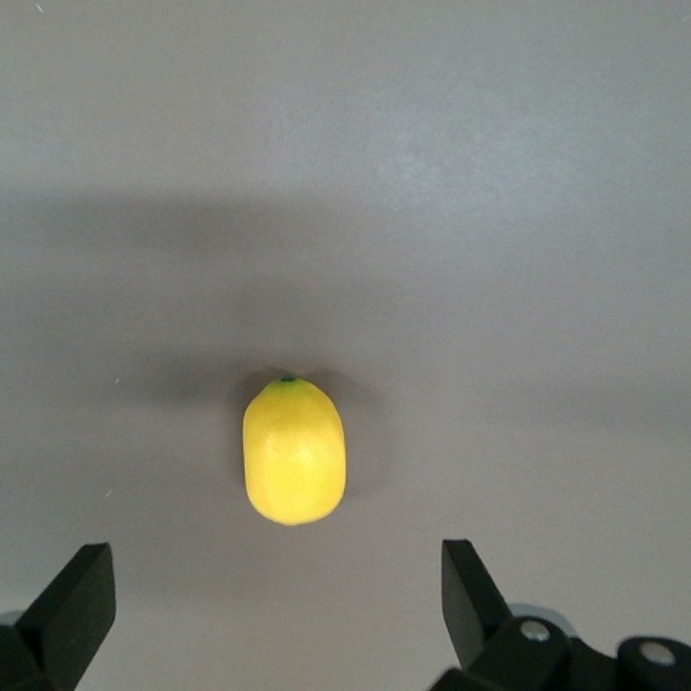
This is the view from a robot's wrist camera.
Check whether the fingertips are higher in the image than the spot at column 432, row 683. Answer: Yes.
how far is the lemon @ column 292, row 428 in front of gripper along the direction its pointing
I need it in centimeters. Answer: 13.9cm.
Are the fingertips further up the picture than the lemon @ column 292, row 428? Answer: No.
